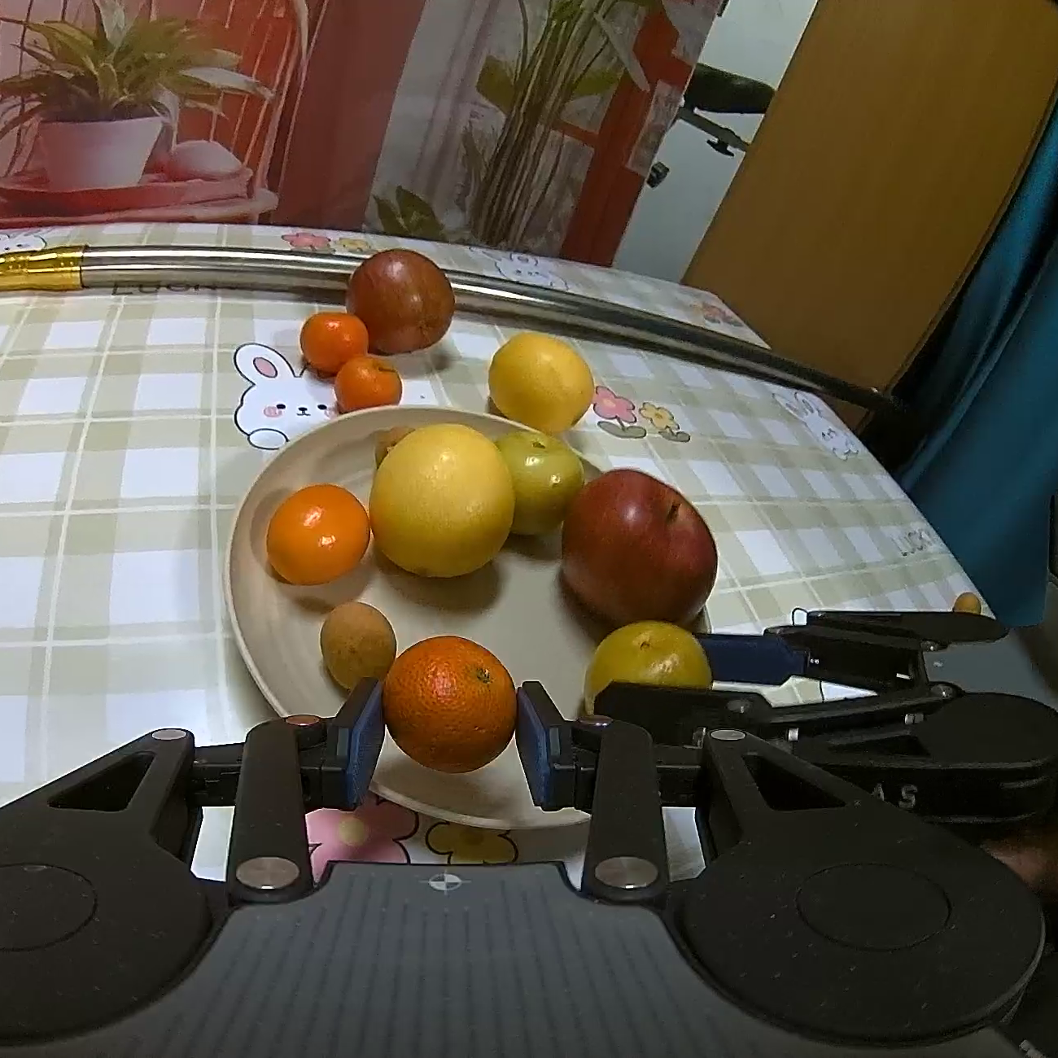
What's the large yellow citrus at x=441, y=504's width?
5.5 centimetres
How far from the camera would you say the large yellow citrus at x=441, y=504 is?
21.2 centimetres
In the actual world, the red apple at x=640, y=556 is how far from the tangerine at x=446, y=696?
11.2 centimetres
distance from camera to the red apple?
21.7 centimetres
